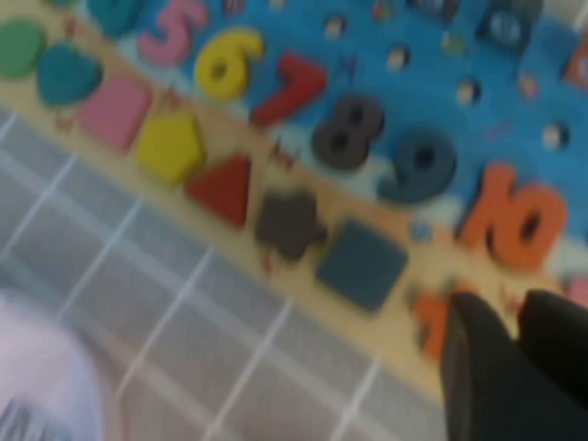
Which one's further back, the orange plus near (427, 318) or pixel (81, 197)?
pixel (81, 197)
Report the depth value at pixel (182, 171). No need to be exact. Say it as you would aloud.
twenty-nine centimetres
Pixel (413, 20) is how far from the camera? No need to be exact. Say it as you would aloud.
twenty-nine centimetres
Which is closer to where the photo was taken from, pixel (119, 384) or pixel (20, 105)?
pixel (119, 384)
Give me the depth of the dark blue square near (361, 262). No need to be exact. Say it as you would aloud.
twenty-six centimetres
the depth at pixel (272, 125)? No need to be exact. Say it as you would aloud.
twenty-nine centimetres
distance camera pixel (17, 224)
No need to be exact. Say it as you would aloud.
thirty centimetres
